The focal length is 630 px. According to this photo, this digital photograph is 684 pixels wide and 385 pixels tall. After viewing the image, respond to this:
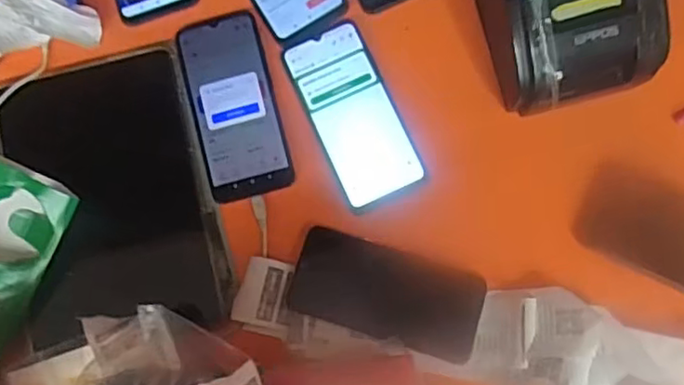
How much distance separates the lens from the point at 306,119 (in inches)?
21.86

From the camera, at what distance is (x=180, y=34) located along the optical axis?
56.7cm

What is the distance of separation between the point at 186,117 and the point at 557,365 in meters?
0.369

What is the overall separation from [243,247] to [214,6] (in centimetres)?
22.1

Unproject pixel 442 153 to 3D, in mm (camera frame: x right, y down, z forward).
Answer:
(87, -33, 540)

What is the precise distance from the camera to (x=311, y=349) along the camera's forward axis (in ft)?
1.714

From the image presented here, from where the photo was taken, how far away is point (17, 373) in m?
0.468

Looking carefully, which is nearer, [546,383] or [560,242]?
[546,383]

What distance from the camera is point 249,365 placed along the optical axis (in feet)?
1.247

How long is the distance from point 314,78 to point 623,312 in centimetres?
33.5

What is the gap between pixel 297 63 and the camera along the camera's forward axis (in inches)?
22.06

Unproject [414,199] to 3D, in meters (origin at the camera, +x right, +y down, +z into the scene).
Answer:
(0.062, 0.006, 0.542)

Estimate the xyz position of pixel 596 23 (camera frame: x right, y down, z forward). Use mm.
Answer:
(197, -131, 487)

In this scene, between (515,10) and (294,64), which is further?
(294,64)

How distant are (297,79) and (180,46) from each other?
4.36 inches

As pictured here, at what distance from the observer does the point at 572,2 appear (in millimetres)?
485

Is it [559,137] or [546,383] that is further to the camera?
[559,137]

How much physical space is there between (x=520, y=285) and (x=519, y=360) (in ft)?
0.223

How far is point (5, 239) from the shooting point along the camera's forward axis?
0.525m

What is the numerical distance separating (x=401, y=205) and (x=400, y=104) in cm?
8.9

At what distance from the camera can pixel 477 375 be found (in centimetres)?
50.7
